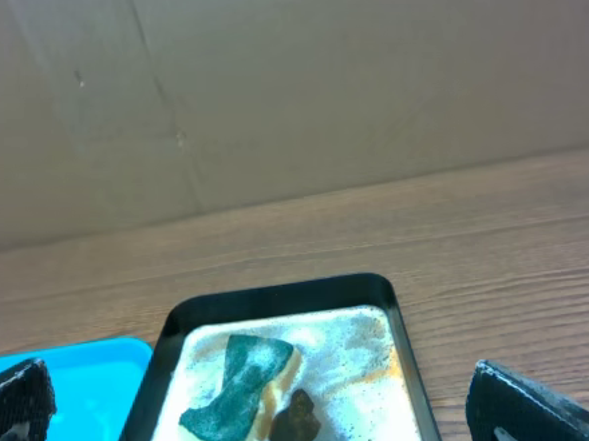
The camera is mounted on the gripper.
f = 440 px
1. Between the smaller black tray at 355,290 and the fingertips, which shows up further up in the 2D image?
The smaller black tray at 355,290.
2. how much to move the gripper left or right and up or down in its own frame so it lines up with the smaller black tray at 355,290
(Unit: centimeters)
8.1 cm right, then 13.1 cm down.
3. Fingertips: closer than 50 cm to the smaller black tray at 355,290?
Yes.
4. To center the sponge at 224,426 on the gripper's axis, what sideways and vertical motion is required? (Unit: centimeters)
2.1 cm left, then 15.2 cm down.
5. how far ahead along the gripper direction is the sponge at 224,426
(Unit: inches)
~4.6 in.
